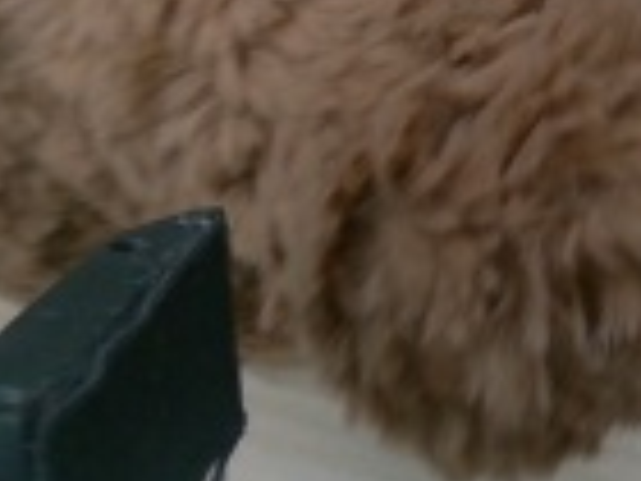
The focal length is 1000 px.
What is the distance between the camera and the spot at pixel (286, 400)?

about 229 mm

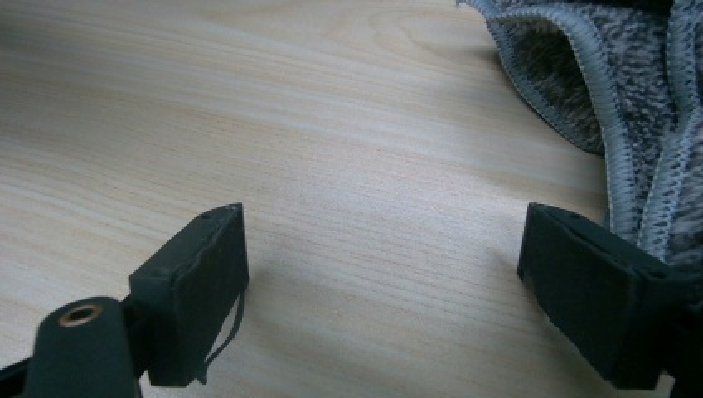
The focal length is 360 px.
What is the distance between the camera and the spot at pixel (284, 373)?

about 95 mm

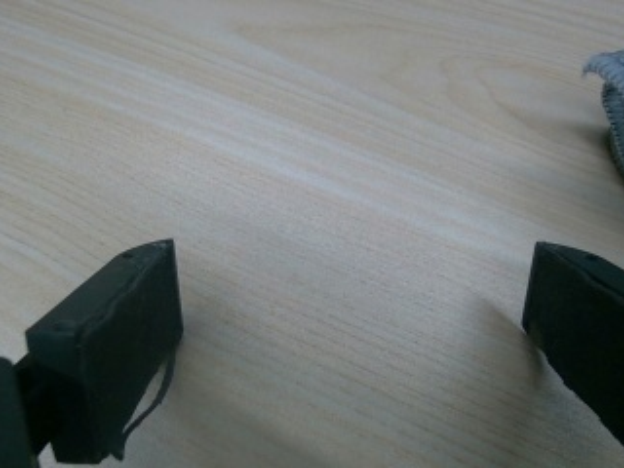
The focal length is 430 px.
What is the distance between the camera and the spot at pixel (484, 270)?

about 111 mm

